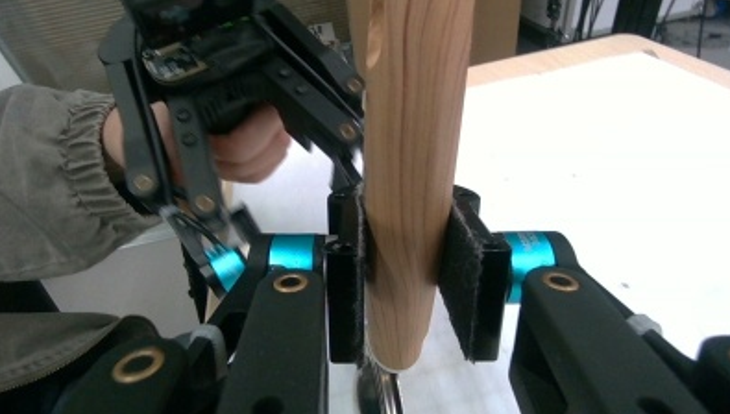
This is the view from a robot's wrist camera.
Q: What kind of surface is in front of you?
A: It is a table with a white top and a light wood-coloured edge.
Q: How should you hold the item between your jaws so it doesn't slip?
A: Grip it firmly and evenly with both pads.
Q: What's the depth to the wooden handle at pixel (411, 167)?
A: 83mm
Q: Determine whether the spot at pixel (407, 28) is located at a distance greater than 120mm from the camera. Answer yes or no.
A: No
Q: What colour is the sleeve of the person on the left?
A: Greyish olive.
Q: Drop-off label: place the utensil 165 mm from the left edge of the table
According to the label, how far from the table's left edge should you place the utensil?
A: 165 mm
